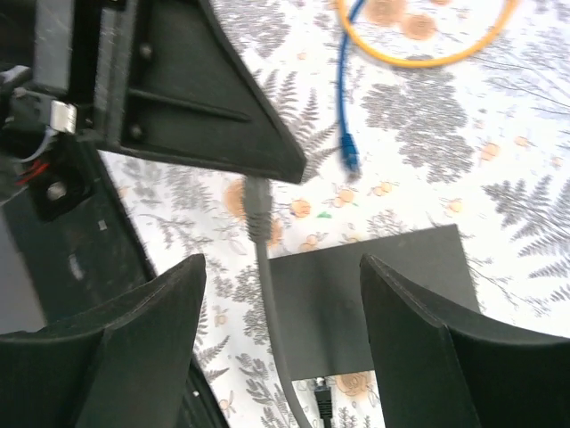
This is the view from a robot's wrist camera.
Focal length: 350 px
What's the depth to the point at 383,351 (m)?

0.112m.

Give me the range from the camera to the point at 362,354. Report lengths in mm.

269mm.

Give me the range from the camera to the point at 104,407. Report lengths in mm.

69mm.

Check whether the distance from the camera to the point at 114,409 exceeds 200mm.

No.

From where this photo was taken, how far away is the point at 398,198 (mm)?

311mm.

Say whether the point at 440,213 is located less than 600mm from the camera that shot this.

Yes.

